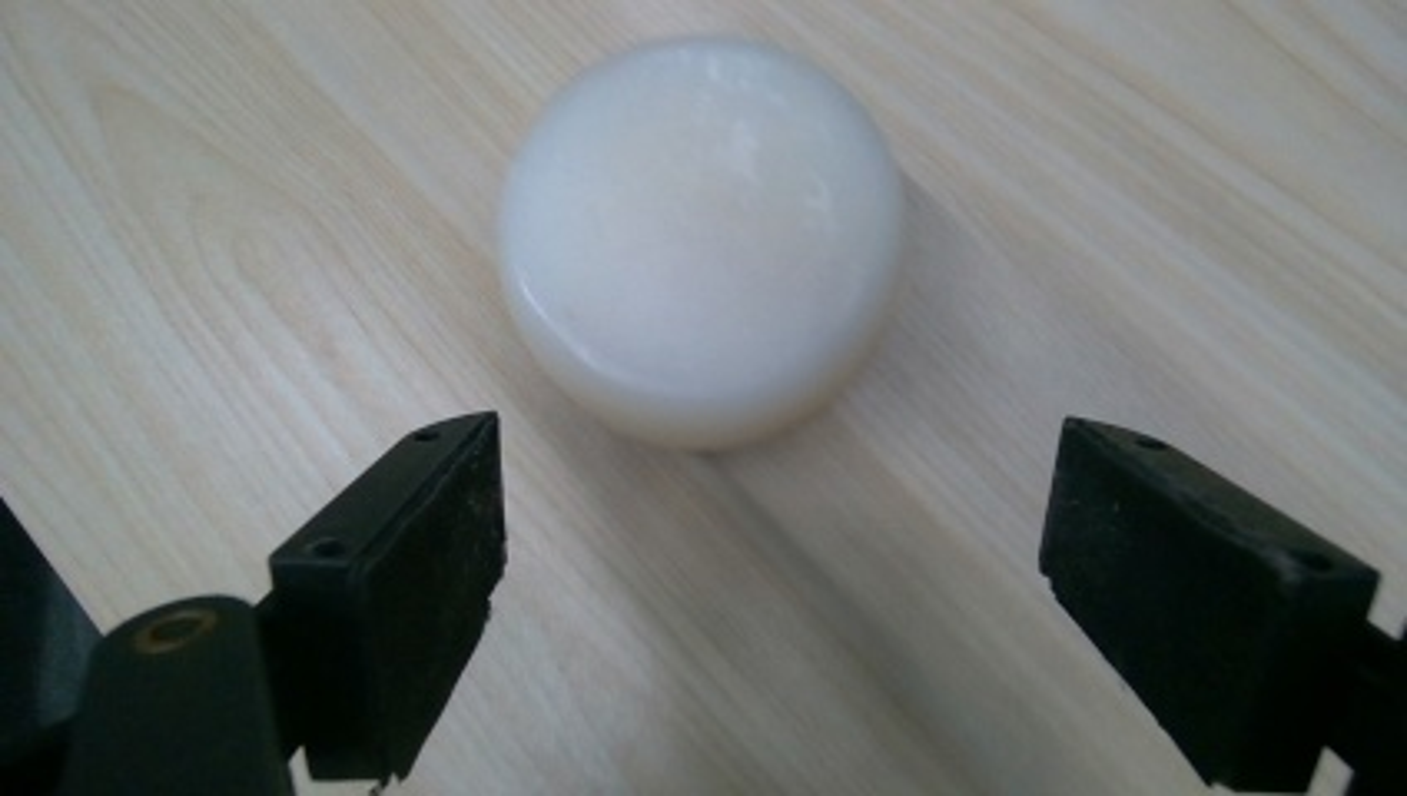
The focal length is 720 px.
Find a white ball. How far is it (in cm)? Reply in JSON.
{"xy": [701, 223], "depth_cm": 10.6}
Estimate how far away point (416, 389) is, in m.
0.14
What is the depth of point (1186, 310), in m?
0.14
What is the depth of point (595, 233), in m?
0.11
